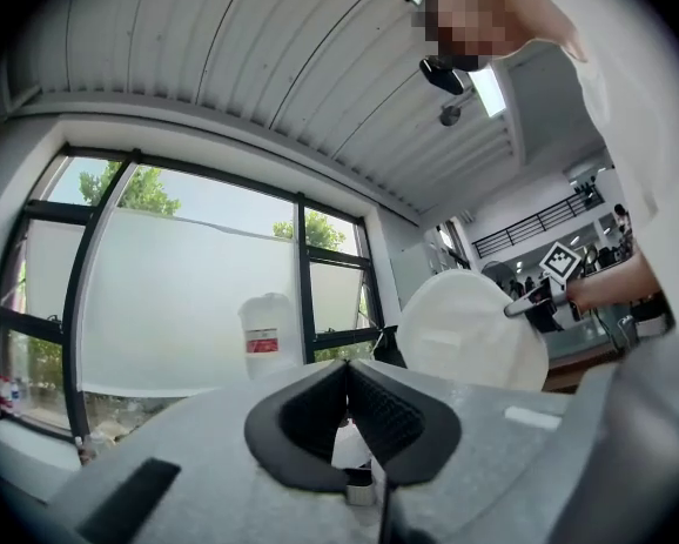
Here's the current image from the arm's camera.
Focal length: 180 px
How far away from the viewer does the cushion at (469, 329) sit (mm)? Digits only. 337
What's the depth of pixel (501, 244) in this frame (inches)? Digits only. 247.1
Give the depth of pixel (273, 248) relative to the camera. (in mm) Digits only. 1571
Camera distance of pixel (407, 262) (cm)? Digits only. 181.9
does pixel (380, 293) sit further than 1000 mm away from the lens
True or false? True.
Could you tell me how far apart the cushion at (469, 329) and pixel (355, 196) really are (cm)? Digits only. 203.5
